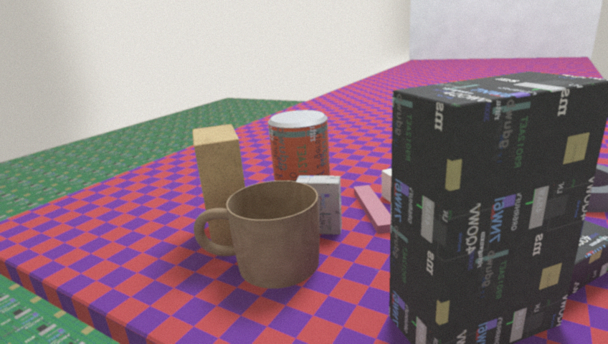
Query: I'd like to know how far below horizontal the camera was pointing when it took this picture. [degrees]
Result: 21
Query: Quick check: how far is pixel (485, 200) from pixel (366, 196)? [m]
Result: 0.268
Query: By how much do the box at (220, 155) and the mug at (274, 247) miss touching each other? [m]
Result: 0.005
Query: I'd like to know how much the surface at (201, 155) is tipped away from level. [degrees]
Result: 90
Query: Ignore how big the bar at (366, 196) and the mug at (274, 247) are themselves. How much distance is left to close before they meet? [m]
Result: 0.072
